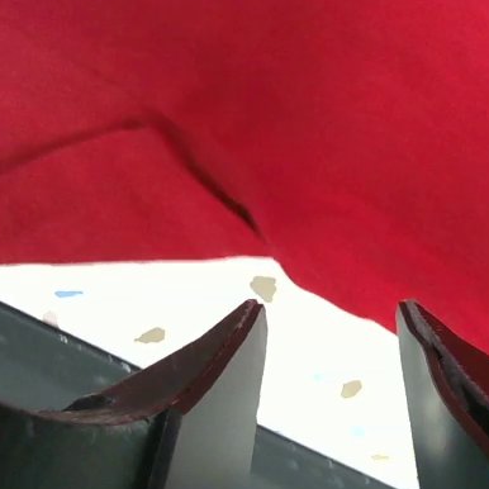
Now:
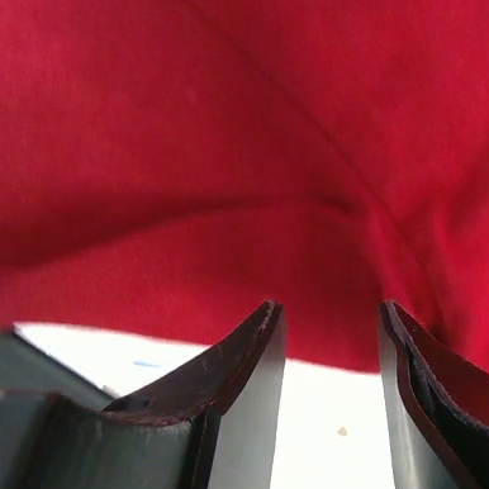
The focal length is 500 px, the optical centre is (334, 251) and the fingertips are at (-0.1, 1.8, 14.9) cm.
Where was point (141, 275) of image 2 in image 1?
[18, 210]
